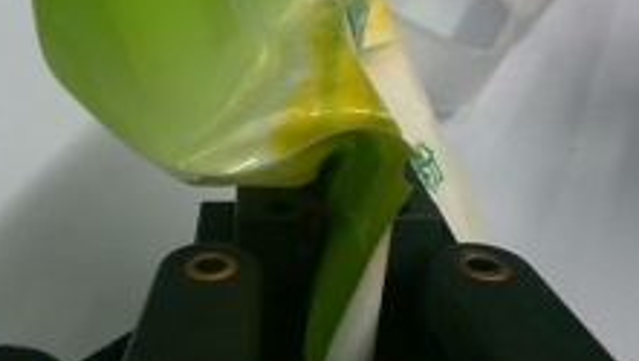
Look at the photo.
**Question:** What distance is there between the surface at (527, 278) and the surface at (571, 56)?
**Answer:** approx. 31.6 centimetres

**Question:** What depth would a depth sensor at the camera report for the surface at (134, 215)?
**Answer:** approx. 24.3 centimetres

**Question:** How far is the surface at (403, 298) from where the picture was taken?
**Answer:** approx. 8.2 centimetres

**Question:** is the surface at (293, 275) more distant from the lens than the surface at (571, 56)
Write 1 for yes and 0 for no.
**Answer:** 0

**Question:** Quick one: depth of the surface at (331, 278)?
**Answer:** approx. 8.2 centimetres

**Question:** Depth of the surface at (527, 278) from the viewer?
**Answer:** approx. 7.6 centimetres

